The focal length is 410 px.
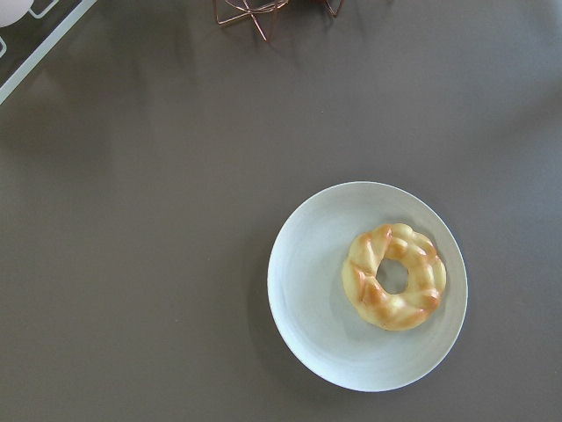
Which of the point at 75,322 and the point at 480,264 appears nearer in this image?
the point at 75,322

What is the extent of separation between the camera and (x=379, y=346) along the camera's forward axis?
1.324 feet

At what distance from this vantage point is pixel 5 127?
401 millimetres

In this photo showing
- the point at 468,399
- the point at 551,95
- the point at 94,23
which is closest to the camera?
the point at 468,399

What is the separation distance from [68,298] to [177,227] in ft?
0.386

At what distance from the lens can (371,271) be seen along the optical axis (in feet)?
1.299

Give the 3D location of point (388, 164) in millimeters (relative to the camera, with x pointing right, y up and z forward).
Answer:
(117, 53, 447)

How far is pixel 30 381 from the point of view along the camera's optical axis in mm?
358

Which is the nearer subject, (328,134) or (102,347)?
(102,347)

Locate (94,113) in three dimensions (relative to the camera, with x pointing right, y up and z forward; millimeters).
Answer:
(-190, 101, 416)

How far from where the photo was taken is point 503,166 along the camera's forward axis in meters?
0.464

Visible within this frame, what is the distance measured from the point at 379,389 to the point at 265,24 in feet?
1.318

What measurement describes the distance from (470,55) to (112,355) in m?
0.509

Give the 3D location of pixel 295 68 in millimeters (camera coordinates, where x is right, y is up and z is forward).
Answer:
(16, 162, 456)

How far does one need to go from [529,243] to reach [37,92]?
54.4cm

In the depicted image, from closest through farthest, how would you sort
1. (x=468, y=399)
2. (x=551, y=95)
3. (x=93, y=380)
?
(x=93, y=380), (x=468, y=399), (x=551, y=95)

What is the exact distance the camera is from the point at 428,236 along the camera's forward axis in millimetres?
429

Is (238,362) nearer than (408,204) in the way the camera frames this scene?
Yes

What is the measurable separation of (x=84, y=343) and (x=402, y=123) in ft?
1.290

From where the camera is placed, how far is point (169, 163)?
415 millimetres

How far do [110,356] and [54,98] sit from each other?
0.261 meters

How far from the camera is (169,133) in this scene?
0.422m

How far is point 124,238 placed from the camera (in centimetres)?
39.4
